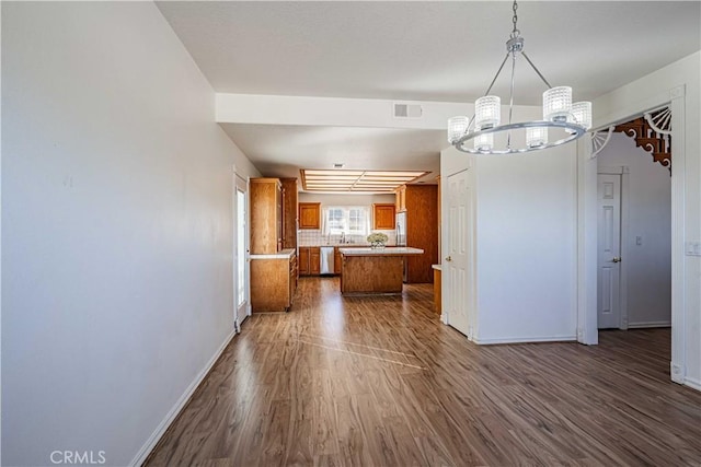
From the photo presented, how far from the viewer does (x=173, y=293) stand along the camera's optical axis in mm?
2352

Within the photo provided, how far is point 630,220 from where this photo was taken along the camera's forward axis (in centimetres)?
448

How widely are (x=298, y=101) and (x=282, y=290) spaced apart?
3.00 m

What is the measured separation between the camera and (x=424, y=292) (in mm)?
7188

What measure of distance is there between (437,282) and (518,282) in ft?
4.91

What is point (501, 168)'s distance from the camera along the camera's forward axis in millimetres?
3857

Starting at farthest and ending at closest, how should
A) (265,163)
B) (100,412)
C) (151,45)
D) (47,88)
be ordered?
(265,163), (151,45), (100,412), (47,88)

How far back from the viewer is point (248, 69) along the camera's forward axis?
300 cm

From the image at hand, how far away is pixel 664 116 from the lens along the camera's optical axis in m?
3.14

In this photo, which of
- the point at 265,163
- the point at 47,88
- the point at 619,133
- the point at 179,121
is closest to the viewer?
the point at 47,88

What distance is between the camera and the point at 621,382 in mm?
2883

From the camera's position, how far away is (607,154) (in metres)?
4.41

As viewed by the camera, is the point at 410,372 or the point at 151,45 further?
the point at 410,372

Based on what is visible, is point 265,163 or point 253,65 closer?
point 253,65

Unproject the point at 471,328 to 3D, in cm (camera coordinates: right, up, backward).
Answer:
(141, -111, -400)

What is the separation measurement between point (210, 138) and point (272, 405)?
8.06 feet

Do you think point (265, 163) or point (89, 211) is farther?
point (265, 163)

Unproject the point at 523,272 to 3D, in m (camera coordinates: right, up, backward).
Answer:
(1.97, -0.45, -3.91)

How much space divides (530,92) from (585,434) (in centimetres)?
308

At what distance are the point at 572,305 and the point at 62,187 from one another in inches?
182

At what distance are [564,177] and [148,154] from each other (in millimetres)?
4111

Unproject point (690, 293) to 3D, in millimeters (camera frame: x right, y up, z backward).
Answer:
(2753, -488, -2777)

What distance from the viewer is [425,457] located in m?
1.91
